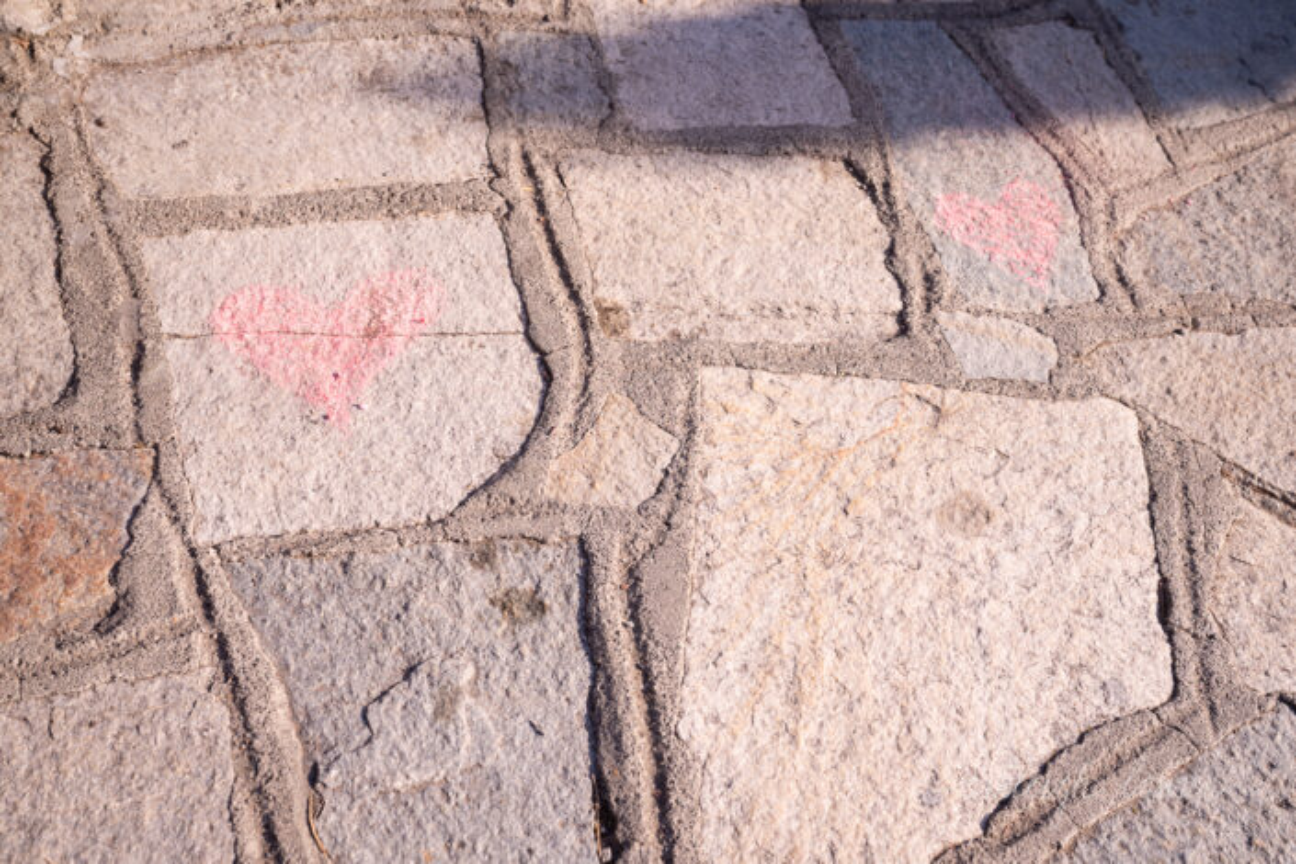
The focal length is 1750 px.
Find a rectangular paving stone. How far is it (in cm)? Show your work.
Location: (291, 120)
Edge pixels: (89, 131), (478, 105)
Size in the image = sqrt((478 - 89)^2 + (131 - 105)^2) = 390 px
Physical size: about 31.0 cm
Depth = focal length * physical size / size in the image = 1750 * 31.0 / 390 = 139.1 cm
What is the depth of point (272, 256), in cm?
130.4
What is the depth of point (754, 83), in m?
1.471
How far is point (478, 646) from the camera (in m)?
1.164
